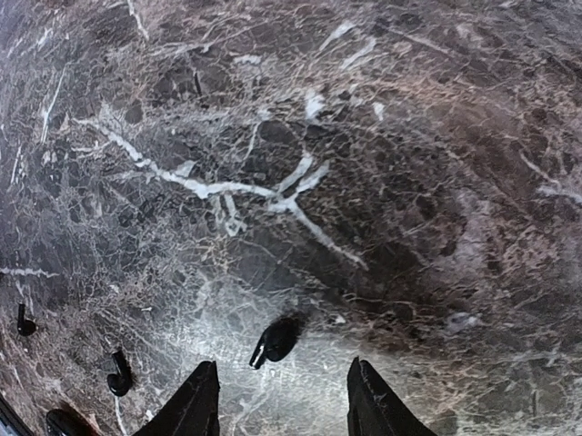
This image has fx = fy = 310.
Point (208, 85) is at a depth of 0.16 m.
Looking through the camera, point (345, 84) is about 0.14 m away.
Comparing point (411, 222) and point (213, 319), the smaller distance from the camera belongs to point (411, 222).
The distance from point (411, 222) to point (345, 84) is 0.07 m.
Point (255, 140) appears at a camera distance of 0.15 m.
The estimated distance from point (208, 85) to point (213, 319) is 0.13 m.
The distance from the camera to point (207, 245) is 0.15 m.
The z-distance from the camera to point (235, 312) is 0.15 m.
